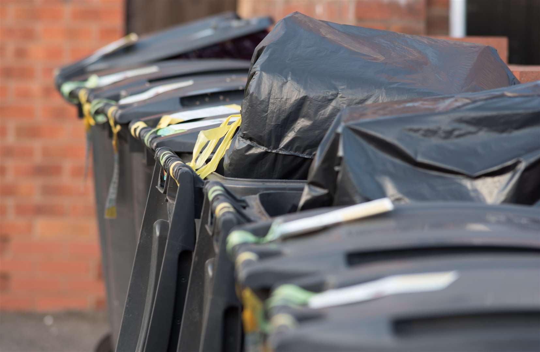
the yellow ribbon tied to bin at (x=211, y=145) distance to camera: 3.03 meters
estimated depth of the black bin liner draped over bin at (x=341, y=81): 2.84 meters
